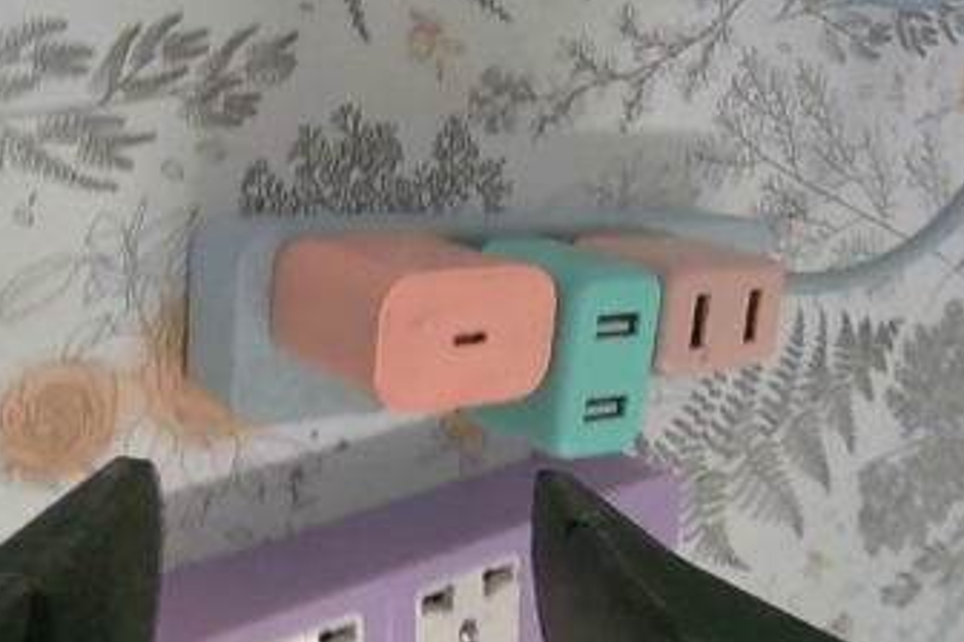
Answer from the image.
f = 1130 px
- Looking through the camera, which side of the salmon plug @ column 414, row 325 does the dusty-pink plug @ column 707, row 308 not sit on, right or left? Format: JSON
- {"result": "left"}
- If someone pokes the right side of the salmon plug @ column 414, row 325 from the camera's perspective, does it slide closer or farther with respect to the dusty-pink plug @ column 707, row 308? Format: JSON
- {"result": "farther"}
